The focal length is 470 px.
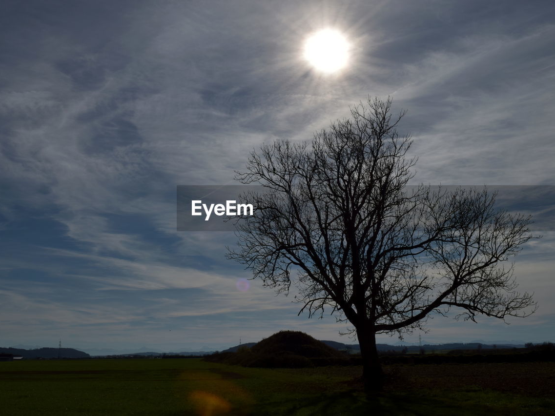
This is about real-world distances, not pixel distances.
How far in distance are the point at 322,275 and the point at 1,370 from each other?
6771cm

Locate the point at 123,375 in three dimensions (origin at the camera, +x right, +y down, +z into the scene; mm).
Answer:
(-17749, 19279, 53485)

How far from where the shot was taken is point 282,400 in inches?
919

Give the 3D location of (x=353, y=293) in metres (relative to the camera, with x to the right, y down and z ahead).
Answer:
(4.34, 4.93, 26.82)

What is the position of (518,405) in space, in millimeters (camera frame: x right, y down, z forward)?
(9279, 7610, 18110)

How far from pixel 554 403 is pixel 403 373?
659 inches

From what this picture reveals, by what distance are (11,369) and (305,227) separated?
70.6 m

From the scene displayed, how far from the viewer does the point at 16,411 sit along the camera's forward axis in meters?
21.5

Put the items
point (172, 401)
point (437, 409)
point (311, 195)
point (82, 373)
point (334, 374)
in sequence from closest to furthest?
point (437, 409)
point (172, 401)
point (311, 195)
point (334, 374)
point (82, 373)

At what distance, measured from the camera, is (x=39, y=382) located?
4165 cm

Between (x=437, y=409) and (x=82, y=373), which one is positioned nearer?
(x=437, y=409)

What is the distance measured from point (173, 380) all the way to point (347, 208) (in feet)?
82.4

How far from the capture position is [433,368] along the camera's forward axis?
4162cm

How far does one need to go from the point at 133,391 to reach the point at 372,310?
16783 millimetres

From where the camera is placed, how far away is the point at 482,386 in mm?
24506

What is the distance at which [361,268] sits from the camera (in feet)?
88.2

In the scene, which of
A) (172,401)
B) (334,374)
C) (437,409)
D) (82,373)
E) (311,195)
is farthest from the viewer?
(82,373)

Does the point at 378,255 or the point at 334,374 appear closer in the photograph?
the point at 378,255

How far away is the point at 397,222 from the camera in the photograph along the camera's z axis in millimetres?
27641

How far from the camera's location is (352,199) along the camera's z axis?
27.5 metres

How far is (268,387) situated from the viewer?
30.9 m

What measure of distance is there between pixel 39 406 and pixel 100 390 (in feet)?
29.7
